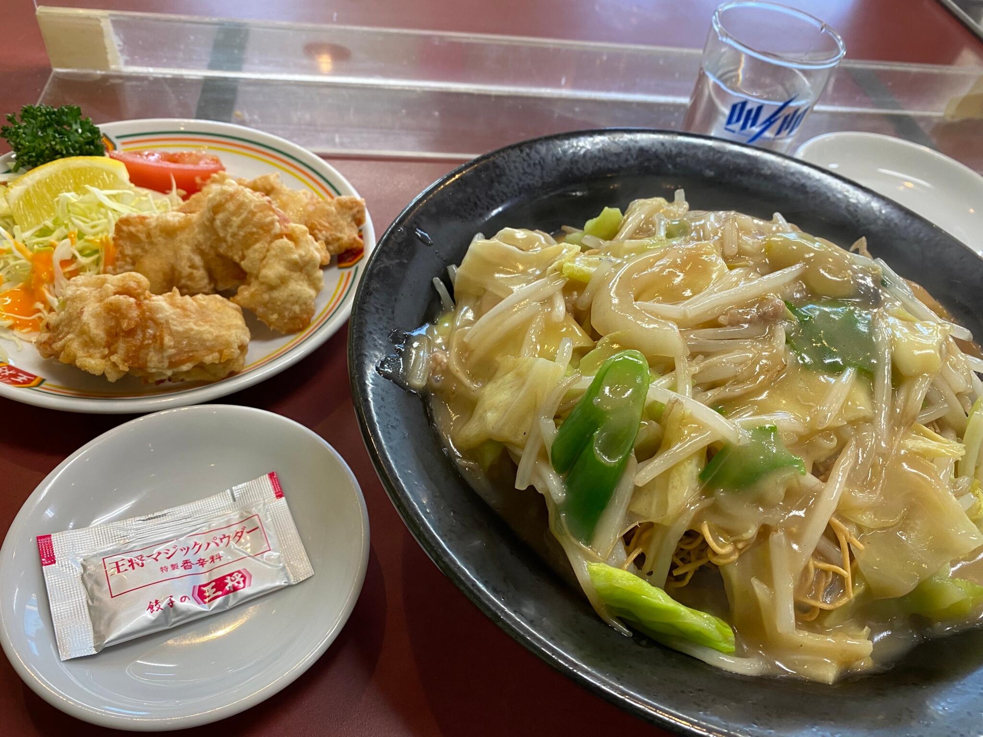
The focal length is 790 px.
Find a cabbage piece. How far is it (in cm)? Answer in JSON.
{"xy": [656, 610], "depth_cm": 18.4}
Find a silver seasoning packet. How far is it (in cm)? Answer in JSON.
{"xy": [169, 566], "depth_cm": 22.1}
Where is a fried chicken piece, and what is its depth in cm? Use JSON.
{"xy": [145, 331], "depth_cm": 26.0}
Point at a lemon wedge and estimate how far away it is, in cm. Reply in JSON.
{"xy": [59, 181], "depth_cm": 32.5}
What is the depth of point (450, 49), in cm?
44.7
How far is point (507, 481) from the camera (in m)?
0.22
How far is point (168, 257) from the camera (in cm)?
29.5
